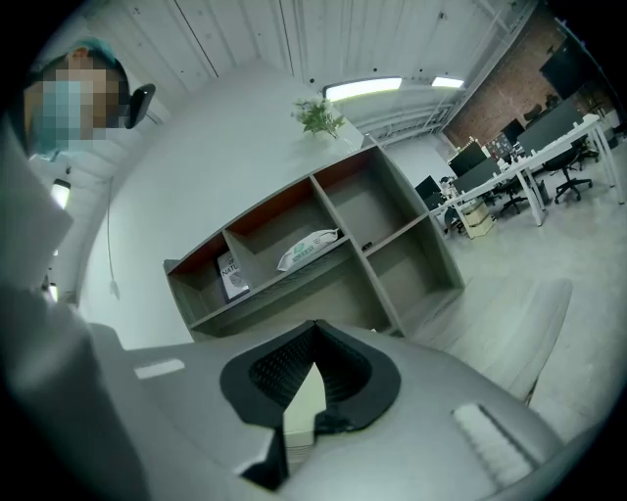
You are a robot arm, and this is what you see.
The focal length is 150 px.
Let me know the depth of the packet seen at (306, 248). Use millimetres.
412
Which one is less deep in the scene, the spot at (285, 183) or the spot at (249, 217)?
spot at (249, 217)
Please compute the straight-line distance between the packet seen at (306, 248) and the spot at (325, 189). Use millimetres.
272
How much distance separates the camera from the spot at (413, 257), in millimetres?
508
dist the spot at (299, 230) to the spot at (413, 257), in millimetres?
449
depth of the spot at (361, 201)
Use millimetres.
540
